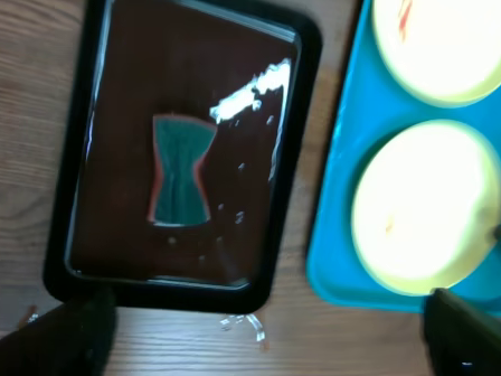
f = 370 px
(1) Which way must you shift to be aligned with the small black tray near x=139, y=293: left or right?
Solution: left
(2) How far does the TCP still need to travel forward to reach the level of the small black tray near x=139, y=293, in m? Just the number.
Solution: 0.175
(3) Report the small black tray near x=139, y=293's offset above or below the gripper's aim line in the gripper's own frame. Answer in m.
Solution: 0.167 down
